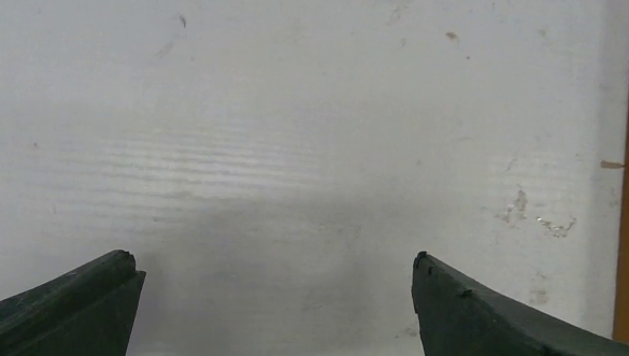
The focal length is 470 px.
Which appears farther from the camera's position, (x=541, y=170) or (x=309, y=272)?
(x=541, y=170)

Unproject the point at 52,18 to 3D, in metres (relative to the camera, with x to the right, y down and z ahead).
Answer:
(-0.101, -0.061, 0.176)

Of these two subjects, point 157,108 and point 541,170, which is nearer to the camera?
point 157,108

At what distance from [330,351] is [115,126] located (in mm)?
123

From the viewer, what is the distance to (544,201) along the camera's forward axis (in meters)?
0.215

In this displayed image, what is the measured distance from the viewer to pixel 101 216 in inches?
6.77

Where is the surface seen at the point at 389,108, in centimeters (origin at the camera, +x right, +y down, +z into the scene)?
(3.2, -2.9, 20.3)

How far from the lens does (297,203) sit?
0.621 feet

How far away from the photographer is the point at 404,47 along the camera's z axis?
208 millimetres

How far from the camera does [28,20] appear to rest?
0.572ft

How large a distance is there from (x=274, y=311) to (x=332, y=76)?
0.099 metres

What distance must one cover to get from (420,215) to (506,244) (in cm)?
4.3

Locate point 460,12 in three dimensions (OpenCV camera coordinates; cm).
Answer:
(6.5, -7.3, 21.6)

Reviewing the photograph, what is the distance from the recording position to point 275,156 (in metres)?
0.190

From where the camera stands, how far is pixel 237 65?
19.0 cm

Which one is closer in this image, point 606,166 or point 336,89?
point 336,89

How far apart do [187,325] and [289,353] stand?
42 millimetres

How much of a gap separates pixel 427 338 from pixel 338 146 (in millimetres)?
90

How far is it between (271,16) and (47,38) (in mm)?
88

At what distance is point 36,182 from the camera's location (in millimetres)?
168

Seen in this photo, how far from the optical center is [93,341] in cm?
10.9
